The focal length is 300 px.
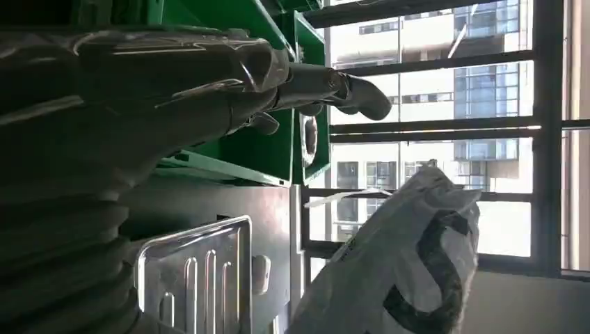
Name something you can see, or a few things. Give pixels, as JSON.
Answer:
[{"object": "parcel", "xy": [411, 264]}]

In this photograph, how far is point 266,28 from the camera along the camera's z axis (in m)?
0.488

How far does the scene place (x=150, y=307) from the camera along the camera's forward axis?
0.927ft
